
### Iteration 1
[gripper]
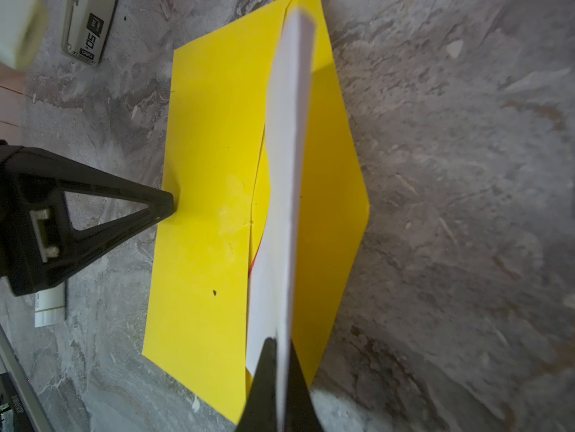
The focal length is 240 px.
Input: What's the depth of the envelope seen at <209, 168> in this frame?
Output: About 6.0 in.
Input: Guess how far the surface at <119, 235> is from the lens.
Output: About 5.8 in.
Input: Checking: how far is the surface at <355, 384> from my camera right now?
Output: About 4.1 in.
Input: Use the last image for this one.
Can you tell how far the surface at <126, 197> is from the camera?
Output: About 5.7 in.

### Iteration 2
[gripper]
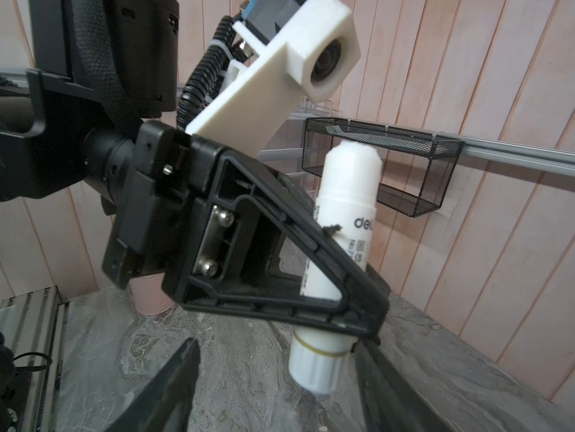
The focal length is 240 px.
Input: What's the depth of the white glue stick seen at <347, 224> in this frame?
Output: About 3.7 in.
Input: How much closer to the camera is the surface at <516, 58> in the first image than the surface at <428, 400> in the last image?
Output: 13.6 in.
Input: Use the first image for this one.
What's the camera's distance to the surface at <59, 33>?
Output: About 9.7 in.
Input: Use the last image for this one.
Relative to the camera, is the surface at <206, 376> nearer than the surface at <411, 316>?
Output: Yes.
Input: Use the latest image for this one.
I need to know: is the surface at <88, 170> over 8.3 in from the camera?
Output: No.
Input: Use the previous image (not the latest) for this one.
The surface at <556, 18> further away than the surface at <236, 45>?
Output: No.
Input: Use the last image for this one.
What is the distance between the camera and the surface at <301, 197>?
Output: About 5.0 in.
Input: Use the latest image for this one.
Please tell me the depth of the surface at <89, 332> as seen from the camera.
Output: About 18.3 in.
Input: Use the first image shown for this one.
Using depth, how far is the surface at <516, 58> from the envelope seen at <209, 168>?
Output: About 5.8 in.
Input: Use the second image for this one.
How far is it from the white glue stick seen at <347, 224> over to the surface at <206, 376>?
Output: About 17.7 in.
